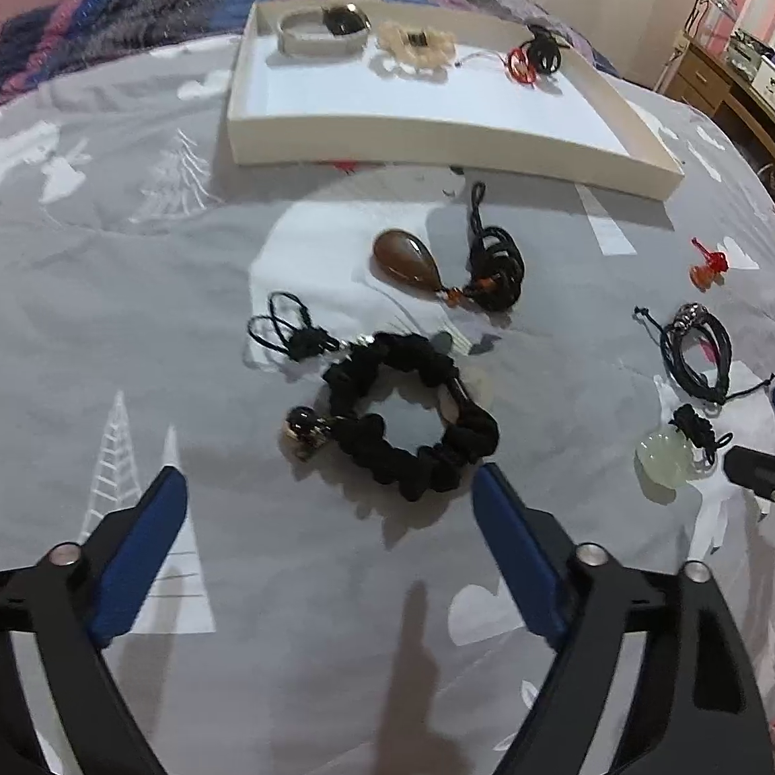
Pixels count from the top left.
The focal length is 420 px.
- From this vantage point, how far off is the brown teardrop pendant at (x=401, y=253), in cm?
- 18.4 centimetres.
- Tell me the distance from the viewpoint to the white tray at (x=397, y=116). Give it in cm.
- Its depth is about 18.7 centimetres.
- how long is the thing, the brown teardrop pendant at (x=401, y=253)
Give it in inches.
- Looks like 1.6 inches.
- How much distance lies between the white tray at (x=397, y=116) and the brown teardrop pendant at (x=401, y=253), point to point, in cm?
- About 7.8 centimetres, straight-line.
